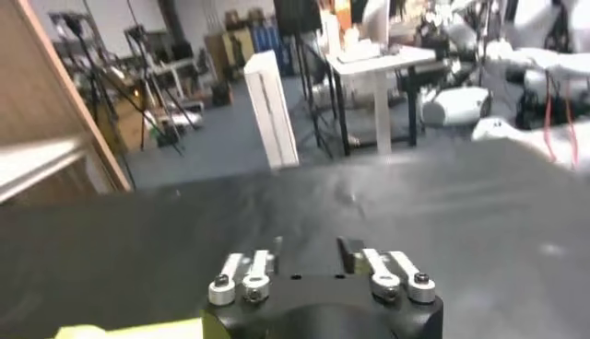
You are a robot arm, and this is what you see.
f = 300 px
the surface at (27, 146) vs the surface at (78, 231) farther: The surface at (27, 146).
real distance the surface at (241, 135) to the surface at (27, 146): 233.1 cm.
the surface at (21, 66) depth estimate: 127.1 cm.
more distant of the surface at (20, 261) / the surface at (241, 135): The surface at (241, 135).
